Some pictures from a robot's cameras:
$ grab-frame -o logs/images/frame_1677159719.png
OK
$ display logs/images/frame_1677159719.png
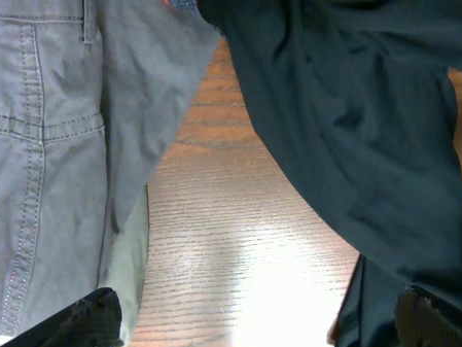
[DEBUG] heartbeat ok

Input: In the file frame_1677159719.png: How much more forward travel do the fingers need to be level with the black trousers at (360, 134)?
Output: 8.3 in
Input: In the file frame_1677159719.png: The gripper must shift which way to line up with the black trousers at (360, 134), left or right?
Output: right
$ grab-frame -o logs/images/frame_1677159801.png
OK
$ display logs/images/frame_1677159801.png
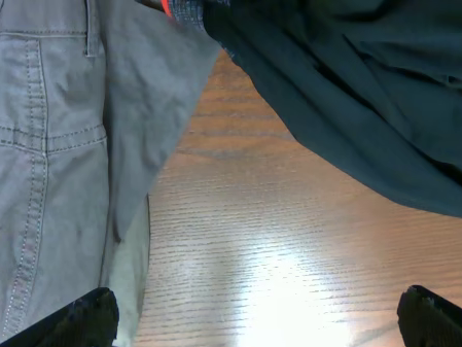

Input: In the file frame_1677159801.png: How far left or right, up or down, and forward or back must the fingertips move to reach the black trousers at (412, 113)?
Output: right: 5.3 in, then up: 0.0 in, then forward: 8.7 in
